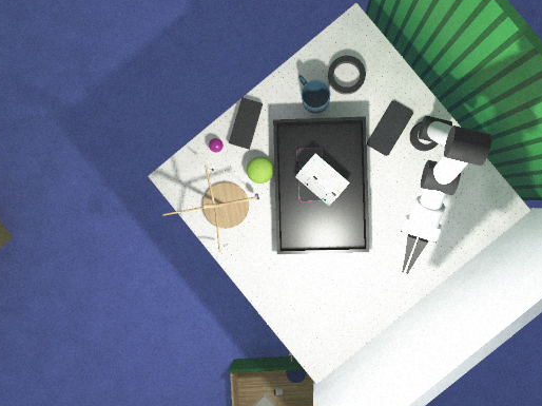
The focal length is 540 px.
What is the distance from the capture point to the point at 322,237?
156.7 cm

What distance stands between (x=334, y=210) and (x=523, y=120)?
1.838ft

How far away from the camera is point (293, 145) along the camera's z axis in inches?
61.93

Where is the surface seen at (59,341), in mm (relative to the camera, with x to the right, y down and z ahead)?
(-895, 585, 2323)

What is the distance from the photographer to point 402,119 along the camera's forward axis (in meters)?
1.539

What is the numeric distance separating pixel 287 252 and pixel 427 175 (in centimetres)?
50.6

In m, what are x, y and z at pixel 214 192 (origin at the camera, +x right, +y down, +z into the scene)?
(-0.165, -0.031, 1.583)

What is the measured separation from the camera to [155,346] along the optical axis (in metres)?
2.287

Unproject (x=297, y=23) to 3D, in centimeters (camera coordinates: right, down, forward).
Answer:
(11.3, -75.1, 222.6)

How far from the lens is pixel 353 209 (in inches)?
61.35

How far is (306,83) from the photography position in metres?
1.493

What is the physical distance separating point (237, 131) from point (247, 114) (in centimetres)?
5.6

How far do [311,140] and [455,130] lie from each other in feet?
2.018

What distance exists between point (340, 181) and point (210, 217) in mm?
398

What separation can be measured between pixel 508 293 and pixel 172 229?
1477 mm

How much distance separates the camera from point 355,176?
1.557m

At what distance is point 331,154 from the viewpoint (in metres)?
1.563

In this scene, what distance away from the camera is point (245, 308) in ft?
7.389
